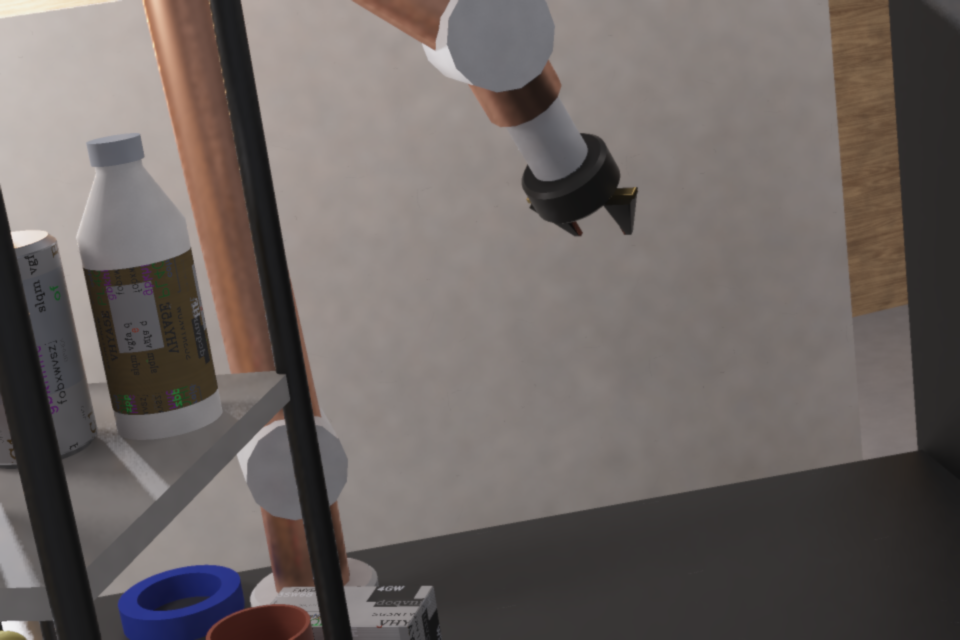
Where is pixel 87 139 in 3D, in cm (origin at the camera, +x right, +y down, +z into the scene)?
(-40.2, -18.5, 157.0)

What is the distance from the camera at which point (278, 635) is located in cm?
115.9

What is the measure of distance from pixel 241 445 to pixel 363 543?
854 mm

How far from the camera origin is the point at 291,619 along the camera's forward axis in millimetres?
1150

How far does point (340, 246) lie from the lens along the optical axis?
1.631 m

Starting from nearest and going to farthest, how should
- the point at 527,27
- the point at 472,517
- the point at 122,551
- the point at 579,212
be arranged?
the point at 122,551 < the point at 527,27 < the point at 579,212 < the point at 472,517

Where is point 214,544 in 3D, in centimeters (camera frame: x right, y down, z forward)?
(-29.3, 24.8, 169.5)

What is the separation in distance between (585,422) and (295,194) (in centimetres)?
41.1

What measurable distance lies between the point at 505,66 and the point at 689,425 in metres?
0.693

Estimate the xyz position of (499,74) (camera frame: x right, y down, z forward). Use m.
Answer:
(0.015, -0.184, 1.151)

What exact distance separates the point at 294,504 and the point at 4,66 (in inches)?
23.32

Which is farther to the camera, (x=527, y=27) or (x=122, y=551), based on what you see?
(x=527, y=27)

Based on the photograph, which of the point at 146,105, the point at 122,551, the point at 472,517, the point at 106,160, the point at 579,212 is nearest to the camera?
the point at 122,551

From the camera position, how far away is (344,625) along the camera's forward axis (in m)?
1.006

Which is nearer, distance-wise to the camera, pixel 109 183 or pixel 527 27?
pixel 109 183

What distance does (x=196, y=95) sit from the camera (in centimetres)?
118.1

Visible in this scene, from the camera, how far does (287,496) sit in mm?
1257

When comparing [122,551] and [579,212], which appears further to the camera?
[579,212]

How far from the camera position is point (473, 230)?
1645mm

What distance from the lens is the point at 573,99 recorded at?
1.623 m

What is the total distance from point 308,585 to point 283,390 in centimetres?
38.7

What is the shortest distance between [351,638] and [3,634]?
1.405 feet

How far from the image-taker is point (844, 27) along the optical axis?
3.999 metres
